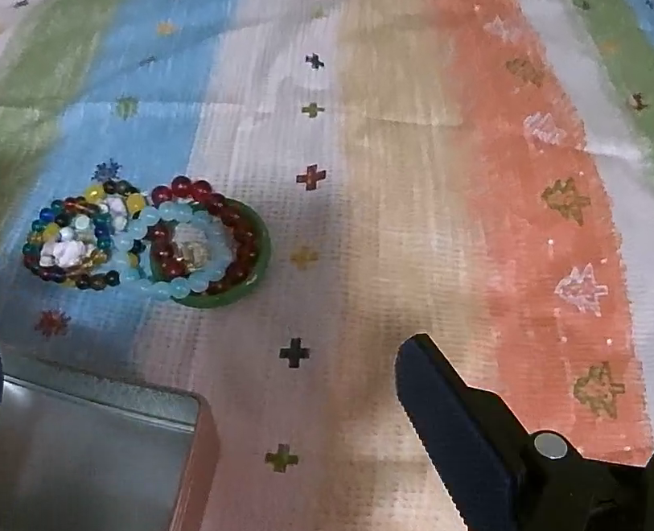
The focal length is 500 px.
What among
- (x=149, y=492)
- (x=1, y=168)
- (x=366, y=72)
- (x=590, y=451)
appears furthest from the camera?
(x=366, y=72)

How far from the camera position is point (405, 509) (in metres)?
0.224

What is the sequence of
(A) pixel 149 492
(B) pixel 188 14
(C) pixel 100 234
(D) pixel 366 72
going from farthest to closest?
(B) pixel 188 14 → (D) pixel 366 72 → (C) pixel 100 234 → (A) pixel 149 492

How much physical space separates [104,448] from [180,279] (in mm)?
102

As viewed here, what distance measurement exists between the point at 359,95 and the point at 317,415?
232 mm

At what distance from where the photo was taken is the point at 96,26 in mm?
391

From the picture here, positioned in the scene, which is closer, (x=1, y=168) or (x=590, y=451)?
(x=590, y=451)

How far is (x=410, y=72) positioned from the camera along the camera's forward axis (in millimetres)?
376

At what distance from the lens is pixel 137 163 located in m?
0.319

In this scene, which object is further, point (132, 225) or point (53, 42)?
point (53, 42)

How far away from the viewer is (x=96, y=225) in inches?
11.26

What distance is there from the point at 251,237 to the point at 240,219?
0.045 feet

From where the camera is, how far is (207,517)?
0.707ft

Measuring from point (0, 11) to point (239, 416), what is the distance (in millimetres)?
495

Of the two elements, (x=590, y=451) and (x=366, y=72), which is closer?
(x=590, y=451)

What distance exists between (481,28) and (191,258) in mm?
349

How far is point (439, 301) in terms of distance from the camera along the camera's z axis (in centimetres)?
28.6

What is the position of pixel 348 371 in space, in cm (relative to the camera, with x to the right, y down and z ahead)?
(1.3, 5.6, 25.9)

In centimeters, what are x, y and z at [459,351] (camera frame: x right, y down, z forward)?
(7.6, 4.8, 27.0)

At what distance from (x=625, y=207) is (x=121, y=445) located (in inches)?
14.82

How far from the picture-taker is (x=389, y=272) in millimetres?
291

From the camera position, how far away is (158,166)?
0.318 meters

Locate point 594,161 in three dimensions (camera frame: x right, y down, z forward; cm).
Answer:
(22.2, -7.4, 35.3)
